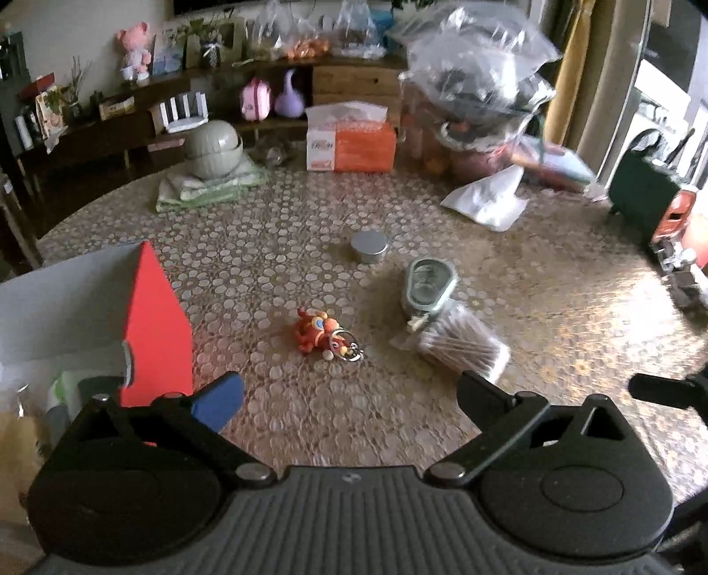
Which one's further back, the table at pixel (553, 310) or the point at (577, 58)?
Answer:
the point at (577, 58)
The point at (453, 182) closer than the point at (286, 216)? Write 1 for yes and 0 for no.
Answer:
0
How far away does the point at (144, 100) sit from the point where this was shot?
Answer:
1.295 meters
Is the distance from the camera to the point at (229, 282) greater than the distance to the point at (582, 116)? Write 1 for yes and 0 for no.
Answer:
0
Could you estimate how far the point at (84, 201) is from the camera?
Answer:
1.297 meters
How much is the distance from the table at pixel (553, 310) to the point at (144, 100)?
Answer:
1.962 meters
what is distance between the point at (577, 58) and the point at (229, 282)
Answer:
1.741 meters
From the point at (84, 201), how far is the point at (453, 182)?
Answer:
1.813 meters
